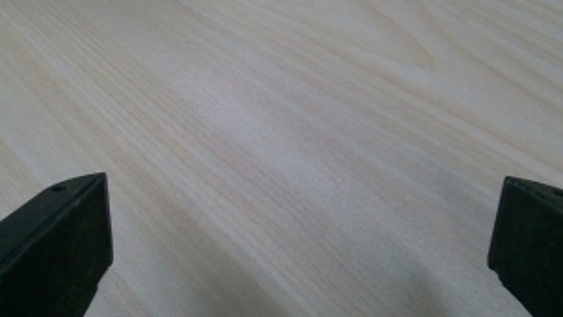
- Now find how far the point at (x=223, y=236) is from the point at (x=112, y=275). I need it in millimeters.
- About 36 millimeters.
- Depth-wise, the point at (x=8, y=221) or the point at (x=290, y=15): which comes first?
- The point at (x=8, y=221).
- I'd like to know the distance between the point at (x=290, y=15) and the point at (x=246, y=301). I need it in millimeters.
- About 116 millimeters.
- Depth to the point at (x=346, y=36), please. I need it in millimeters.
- About 165 millimeters.
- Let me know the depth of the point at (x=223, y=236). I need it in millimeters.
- About 127 millimeters.
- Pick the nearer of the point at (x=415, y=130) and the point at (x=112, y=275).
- The point at (x=112, y=275).
